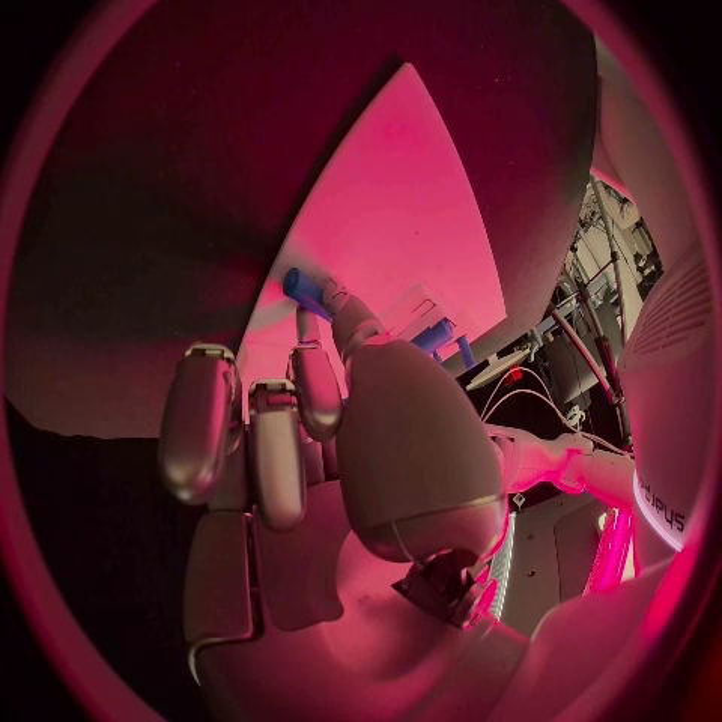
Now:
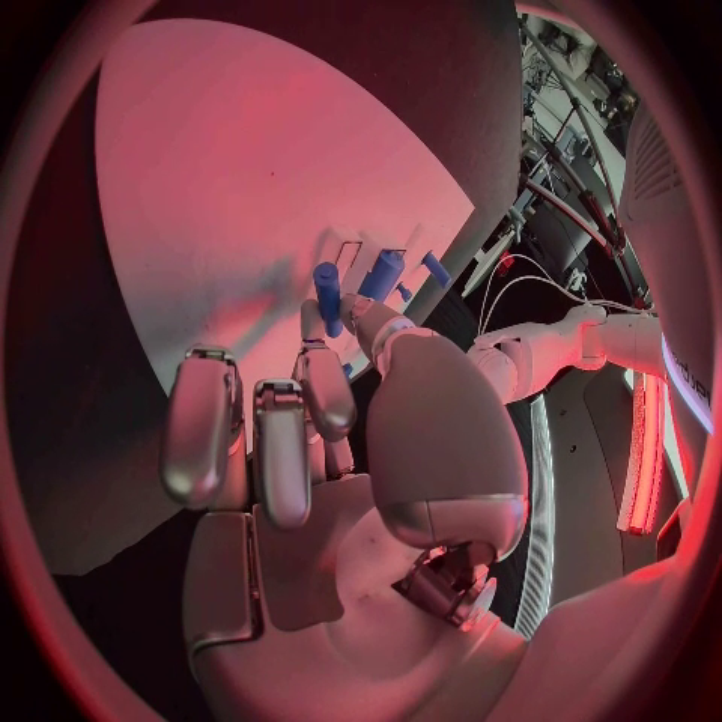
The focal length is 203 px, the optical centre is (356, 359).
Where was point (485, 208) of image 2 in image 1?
[513, 320]
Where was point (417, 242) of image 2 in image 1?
[460, 323]
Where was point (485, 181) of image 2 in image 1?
[521, 298]
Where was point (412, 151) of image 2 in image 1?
[485, 260]
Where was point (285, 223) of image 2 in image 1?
[403, 264]
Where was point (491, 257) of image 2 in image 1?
[502, 364]
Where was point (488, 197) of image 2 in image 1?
[519, 312]
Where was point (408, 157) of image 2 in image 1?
[481, 262]
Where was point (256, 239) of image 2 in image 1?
[384, 263]
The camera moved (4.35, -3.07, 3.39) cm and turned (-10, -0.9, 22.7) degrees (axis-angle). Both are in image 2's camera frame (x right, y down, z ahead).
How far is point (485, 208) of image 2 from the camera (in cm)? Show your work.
In image 1: (513, 320)
Lens distortion: too large to triangulate
Depth by eye ~ 30.9 cm
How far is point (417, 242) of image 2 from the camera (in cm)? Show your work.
In image 1: (460, 323)
Lens distortion: too large to triangulate
Depth by eye ~ 20.8 cm
